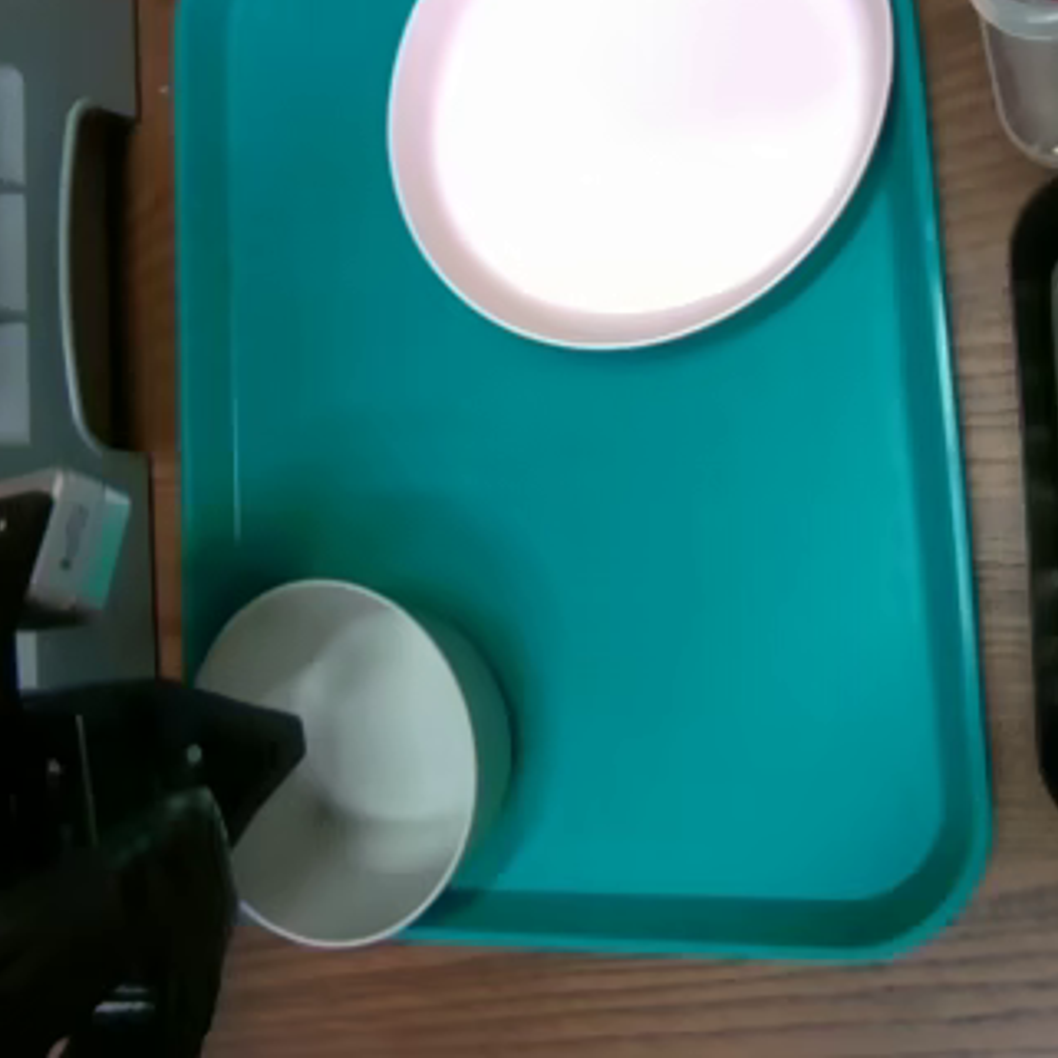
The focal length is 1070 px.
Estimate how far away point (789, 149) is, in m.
0.359
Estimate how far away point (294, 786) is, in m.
0.403
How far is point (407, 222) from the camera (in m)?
0.386
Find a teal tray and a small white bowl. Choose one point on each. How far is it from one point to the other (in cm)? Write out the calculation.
Teal tray: at (670, 515), depth ≈ 36.9 cm
Small white bowl: at (377, 812), depth ≈ 39.5 cm
Difference across the image ≈ 15.6 cm
Depth difference = 39.5 - 36.9 = 2.6 cm
Total distance = sqrt(difference across the image^2 + depth difference^2) = sqrt(15.6^2 + 2.6^2) = 15.8 cm
